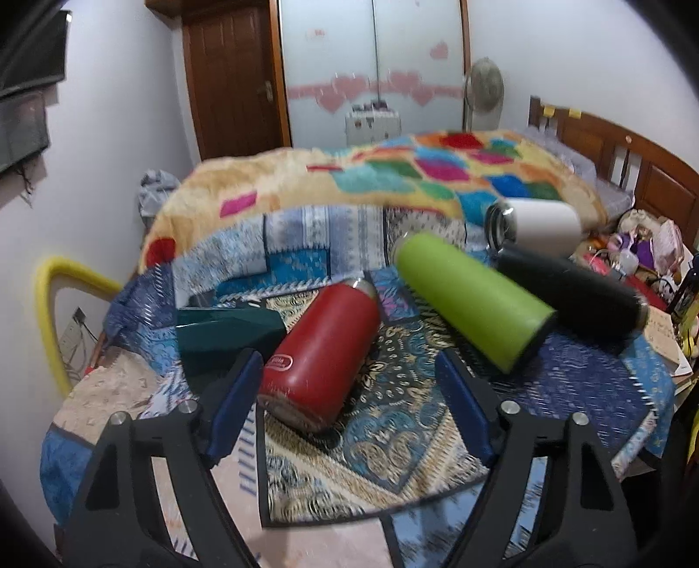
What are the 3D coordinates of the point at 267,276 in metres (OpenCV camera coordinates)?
(-0.146, -0.008, 0.459)

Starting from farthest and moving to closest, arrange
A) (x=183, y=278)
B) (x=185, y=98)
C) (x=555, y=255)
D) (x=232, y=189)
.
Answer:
(x=185, y=98), (x=232, y=189), (x=183, y=278), (x=555, y=255)

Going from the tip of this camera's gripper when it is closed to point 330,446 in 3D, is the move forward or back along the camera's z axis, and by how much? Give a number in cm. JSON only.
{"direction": "forward", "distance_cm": 3.1}

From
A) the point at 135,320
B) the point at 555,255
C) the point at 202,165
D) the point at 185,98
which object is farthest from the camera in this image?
the point at 185,98

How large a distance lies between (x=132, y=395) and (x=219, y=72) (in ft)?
8.680

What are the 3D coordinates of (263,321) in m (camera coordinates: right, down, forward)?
(-0.067, 0.031, 0.198)

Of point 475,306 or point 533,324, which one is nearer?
point 533,324

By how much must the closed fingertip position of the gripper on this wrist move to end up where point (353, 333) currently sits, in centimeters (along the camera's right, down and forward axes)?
(0.2, 0.2, 6.0)

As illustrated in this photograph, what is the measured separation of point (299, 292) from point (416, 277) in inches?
5.24

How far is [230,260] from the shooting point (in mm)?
447

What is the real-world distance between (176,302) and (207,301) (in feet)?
0.344

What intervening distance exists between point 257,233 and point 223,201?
0.185m

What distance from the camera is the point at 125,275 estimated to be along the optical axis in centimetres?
105.6

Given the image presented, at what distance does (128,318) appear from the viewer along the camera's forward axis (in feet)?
1.227

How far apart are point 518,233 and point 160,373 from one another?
55.9 cm

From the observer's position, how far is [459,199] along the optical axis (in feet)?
1.919

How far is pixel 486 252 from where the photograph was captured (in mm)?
325

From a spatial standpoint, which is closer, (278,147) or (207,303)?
(207,303)

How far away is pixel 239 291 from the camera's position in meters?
0.444

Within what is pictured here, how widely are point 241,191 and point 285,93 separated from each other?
1.485 meters

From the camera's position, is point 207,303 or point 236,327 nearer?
point 236,327

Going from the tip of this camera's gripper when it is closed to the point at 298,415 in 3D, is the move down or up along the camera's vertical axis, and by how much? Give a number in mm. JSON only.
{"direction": "down", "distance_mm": 47}

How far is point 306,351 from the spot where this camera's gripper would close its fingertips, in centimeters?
4.6

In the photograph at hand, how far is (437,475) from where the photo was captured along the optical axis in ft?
0.447

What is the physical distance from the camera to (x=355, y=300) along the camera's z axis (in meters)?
0.207

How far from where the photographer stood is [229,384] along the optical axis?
0.082m

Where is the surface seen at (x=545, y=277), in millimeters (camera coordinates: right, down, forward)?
(183, -4, 206)
